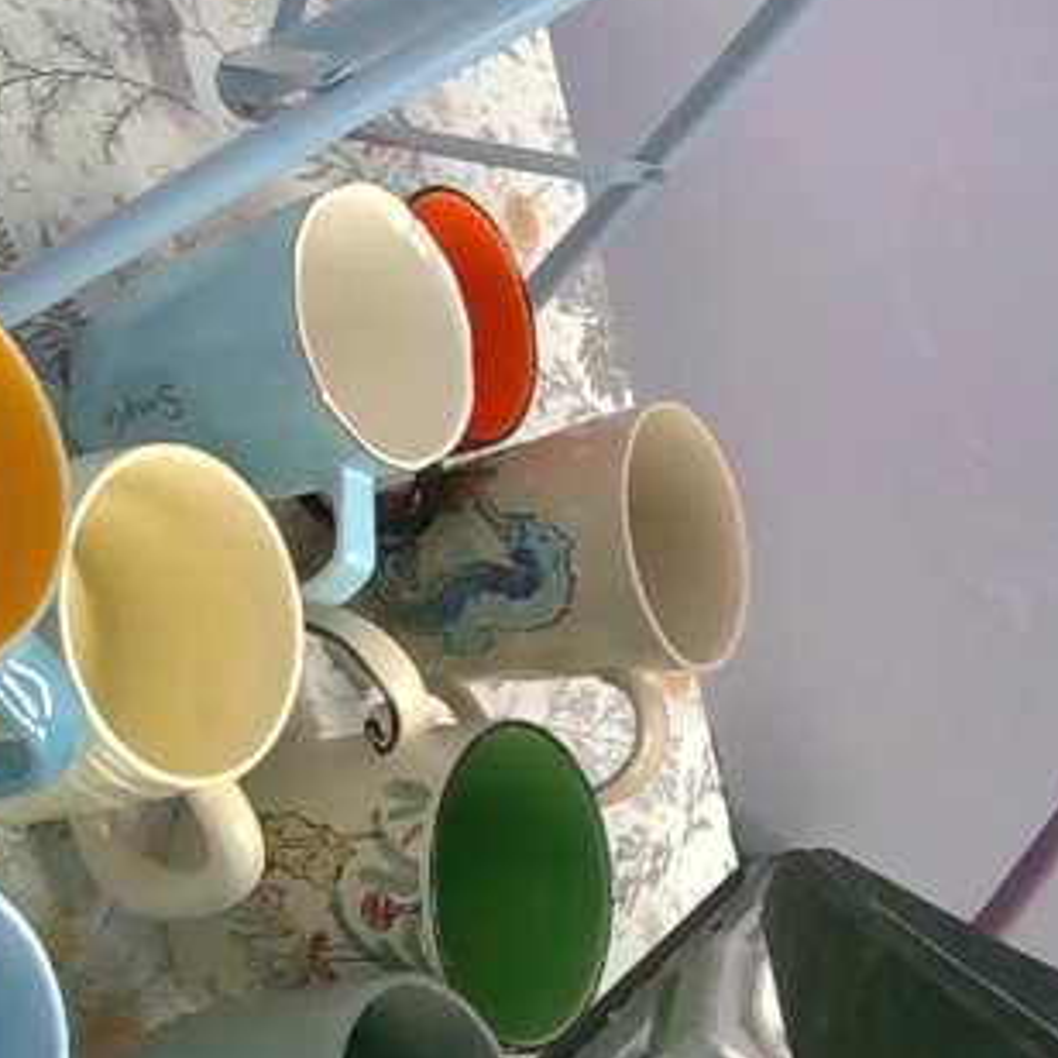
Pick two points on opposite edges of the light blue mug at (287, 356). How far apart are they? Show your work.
Real size ≈ 9.3 cm
Edges: (220, 460), (394, 196)
Apparent size = sqrt((394 - 220)^2 + (460 - 196)^2) = 316 px
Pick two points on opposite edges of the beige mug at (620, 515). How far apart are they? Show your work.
Real size ≈ 11.4 cm
Edges: (504, 679), (693, 413)
Apparent size = sqrt((693 - 504)^2 + (679 - 413)^2) = 326 px
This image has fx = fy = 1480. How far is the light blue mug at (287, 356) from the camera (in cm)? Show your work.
Depth = focal length * real size / apparent size = 1480 * 9.3 / 316 = 43.6 cm
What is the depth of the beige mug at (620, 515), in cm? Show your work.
Depth = focal length * real size / apparent size = 1480 * 11.4 / 326 = 51.8 cm
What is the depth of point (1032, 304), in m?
0.714
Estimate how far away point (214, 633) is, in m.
0.422
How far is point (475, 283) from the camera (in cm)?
52.3
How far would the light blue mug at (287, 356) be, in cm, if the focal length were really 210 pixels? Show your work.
Depth = focal length * real size / apparent size = 210 * 9.3 / 316 = 6.2 cm
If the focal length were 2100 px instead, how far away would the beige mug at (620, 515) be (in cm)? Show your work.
Depth = focal length * real size / apparent size = 2100 * 11.4 / 326 = 73.4 cm
